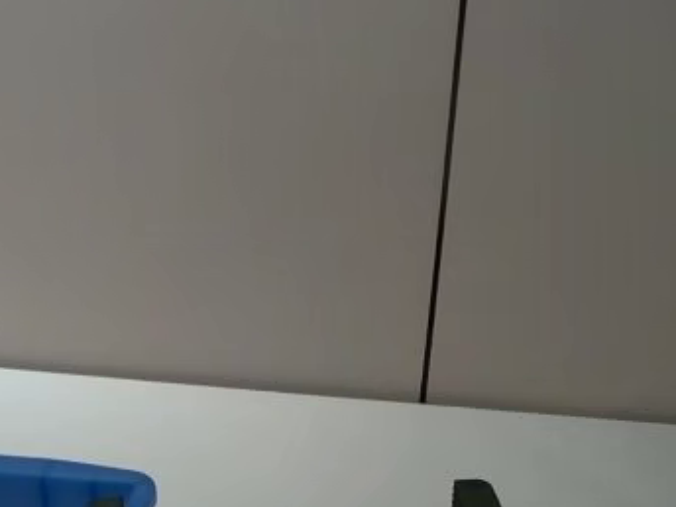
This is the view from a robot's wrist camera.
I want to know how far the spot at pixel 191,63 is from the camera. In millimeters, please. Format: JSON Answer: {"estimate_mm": 499}
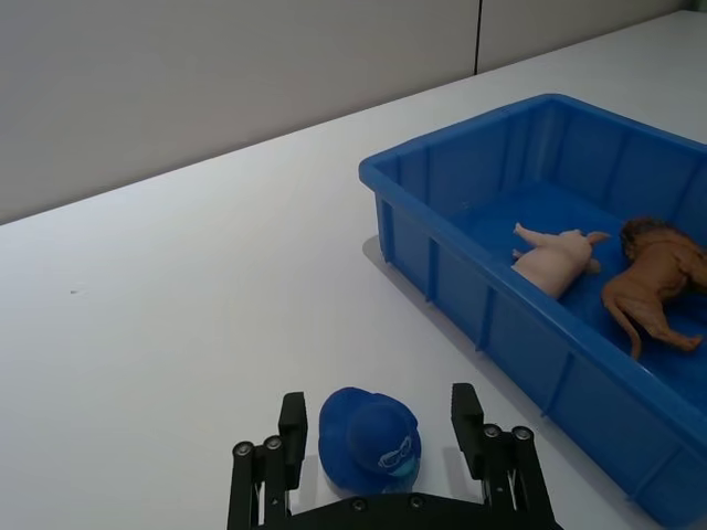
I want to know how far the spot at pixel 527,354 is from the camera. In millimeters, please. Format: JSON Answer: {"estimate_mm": 197}
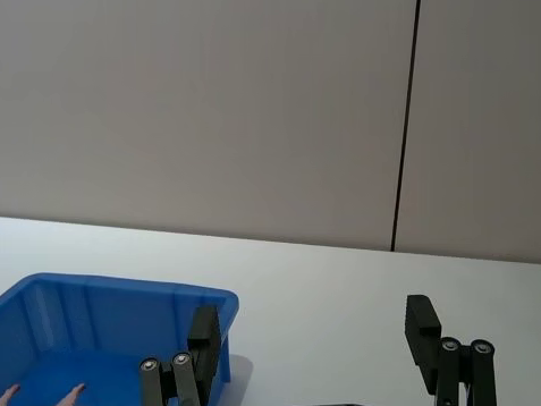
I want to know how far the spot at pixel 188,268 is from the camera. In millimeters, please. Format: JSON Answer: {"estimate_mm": 521}
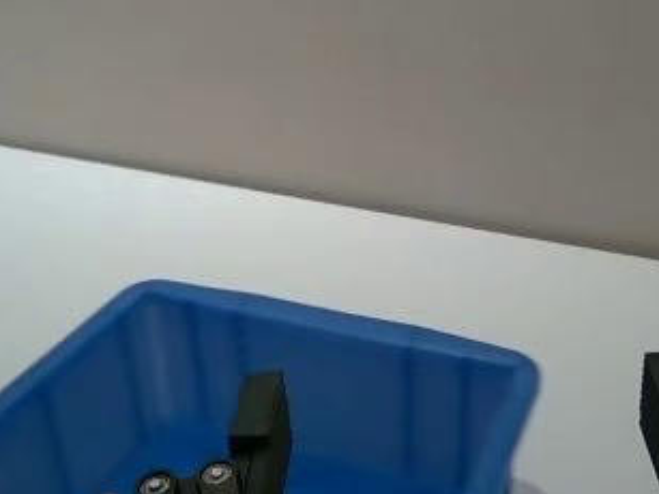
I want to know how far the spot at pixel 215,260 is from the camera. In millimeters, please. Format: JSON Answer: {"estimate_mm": 534}
